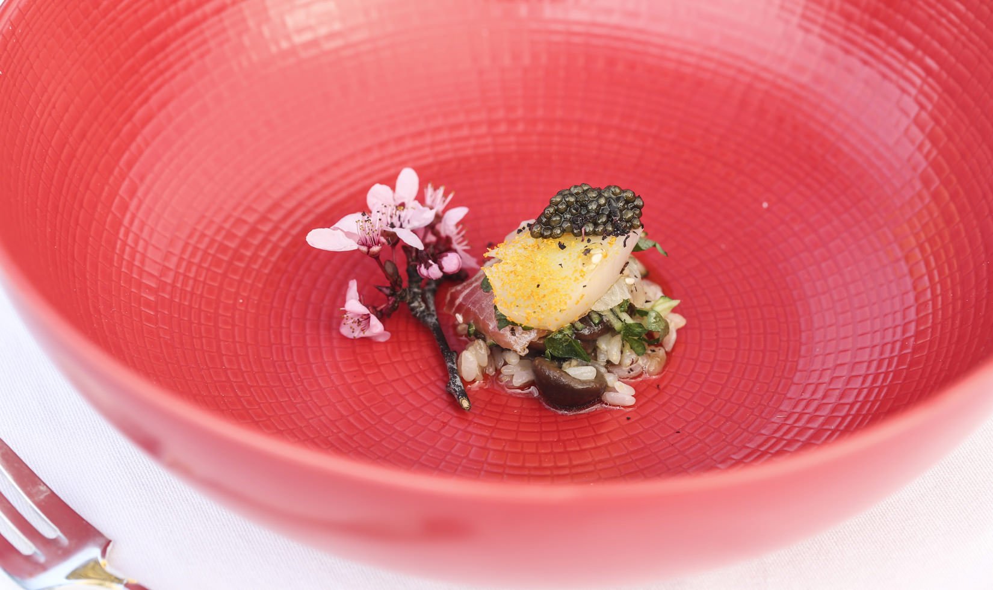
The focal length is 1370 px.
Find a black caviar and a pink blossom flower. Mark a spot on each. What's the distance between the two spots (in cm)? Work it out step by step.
Black caviar: pixel (590, 212), depth ≈ 33.3 cm
Pink blossom flower: pixel (349, 235), depth ≈ 35.8 cm
Offset across the image ≈ 6.1 cm
Depth offset = 35.8 - 33.3 = 2.5 cm
Straight-line distance = √(offset across the image² + depth offset²) = √(6.1² + 2.5²) = 6.6 cm
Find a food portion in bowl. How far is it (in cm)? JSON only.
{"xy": [567, 305], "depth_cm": 33.7}
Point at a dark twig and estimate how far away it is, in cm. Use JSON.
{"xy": [433, 324], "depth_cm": 36.2}
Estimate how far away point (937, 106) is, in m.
0.376
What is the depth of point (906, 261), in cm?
36.5
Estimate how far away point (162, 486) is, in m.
0.322
